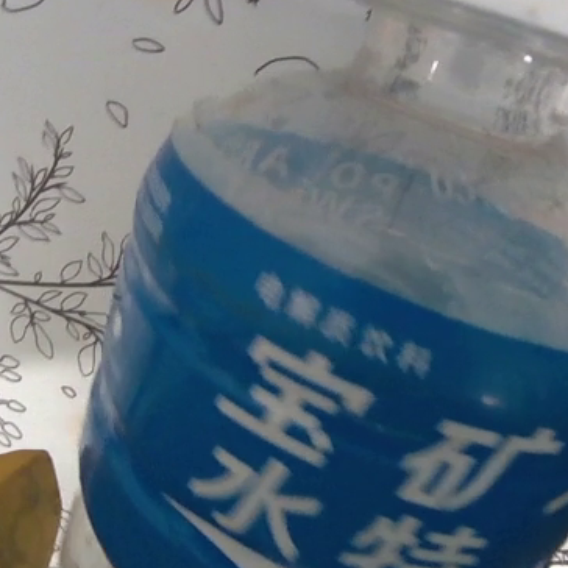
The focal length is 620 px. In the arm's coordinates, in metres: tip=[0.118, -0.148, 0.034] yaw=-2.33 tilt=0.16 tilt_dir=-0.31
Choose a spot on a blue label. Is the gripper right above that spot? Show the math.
Blue label: pixel (314, 447)
Spot straight below the gripper: (322, 379)
Gap right in the picture ≈ 0.003 m
Gap up in the picture ≈ 0.026 m (measured in the arm's xy plane; from this camera angle, the point appears below the landing spot)
Picture right, in the arm's axes = (cos(yaw), sin(yaw)) = (cos(-2.33), sin(-2.33)) = (-0.688, -0.725)
Picture up, in the arm's axes = (-sin(yaw), cos(yaw)) = (0.725, -0.688)
Move = gap right × picture right + gap up × picture up = 0.003 × (-0.688, -0.725) + 0.026 × (0.725, -0.688) = (0.017, -0.020) m
New position = tip + move = (0.118, -0.148) + (0.017, -0.020) = (0.135, -0.168) m
Distance to move = √(0.017² + (-0.020)²) = 0.026 m
Lined up (within 0.02 m)? 0.026 ≥ 0.02, so no
